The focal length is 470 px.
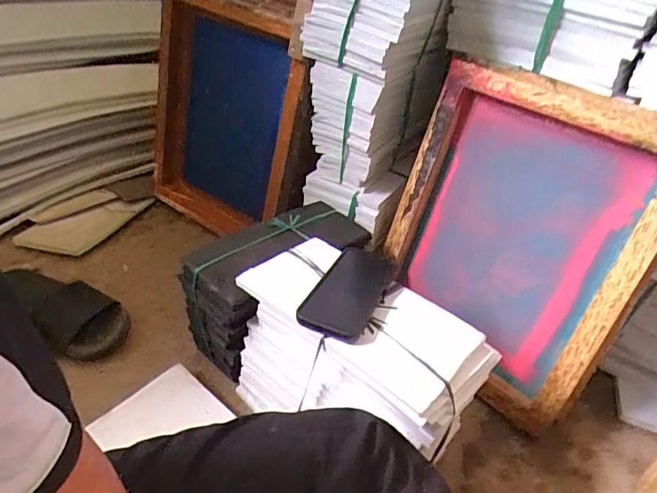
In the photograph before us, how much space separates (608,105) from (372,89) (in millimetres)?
316

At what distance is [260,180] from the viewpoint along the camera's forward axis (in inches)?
44.48

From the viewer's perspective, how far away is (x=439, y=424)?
1.628 feet

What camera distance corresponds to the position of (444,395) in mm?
497

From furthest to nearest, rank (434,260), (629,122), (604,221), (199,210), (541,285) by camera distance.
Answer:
(199,210)
(434,260)
(541,285)
(604,221)
(629,122)

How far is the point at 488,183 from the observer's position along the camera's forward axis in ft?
2.33

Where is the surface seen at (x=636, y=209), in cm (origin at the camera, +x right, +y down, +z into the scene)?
(39.4, -4.7, 58.6)

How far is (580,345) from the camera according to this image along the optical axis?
2.072ft

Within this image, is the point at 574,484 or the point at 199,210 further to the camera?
the point at 199,210

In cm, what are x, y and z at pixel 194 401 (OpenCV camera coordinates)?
(-19.8, 22.8, 70.3)

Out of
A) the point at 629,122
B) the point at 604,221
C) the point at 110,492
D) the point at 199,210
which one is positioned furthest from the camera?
the point at 199,210

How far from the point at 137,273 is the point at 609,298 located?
81.1 cm

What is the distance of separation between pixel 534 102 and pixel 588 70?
0.09 meters

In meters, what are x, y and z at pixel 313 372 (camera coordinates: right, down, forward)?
(-0.019, 0.155, 0.581)

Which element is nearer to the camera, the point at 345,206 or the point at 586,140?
the point at 586,140

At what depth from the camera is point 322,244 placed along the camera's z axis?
27.31 inches

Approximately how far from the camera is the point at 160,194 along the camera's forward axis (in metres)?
1.08

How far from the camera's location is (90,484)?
332 millimetres

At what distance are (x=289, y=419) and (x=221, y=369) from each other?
0.31m

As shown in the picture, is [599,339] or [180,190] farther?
[180,190]

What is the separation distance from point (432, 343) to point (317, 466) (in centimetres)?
18.5

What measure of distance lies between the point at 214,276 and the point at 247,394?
19.4cm

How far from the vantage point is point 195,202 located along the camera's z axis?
1074 mm
